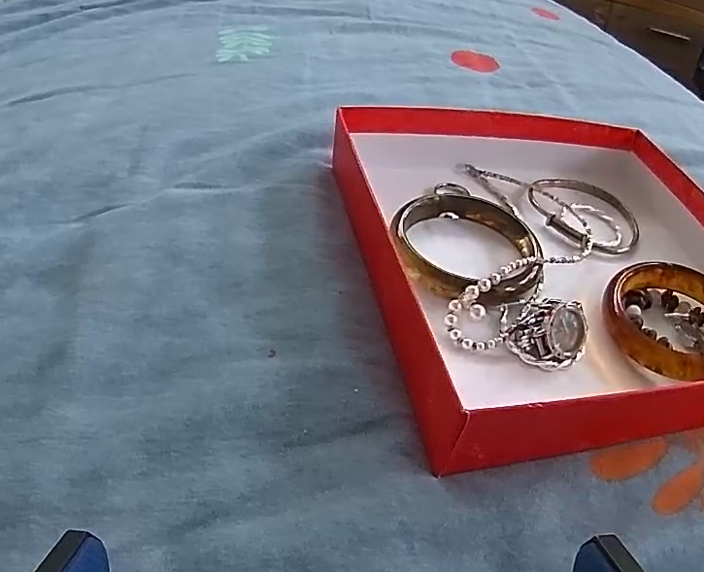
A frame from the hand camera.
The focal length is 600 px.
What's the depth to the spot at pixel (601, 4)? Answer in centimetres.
Approx. 148.7 cm.
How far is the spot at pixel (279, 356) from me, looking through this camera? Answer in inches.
Approx. 8.8 in.
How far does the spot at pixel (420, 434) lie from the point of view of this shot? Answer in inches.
Approx. 8.0 in.
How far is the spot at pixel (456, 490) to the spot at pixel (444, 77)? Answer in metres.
Approx. 0.364 m.
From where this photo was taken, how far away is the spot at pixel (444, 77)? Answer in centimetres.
Approx. 46.1 cm.
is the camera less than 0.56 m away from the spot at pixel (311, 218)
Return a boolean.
True
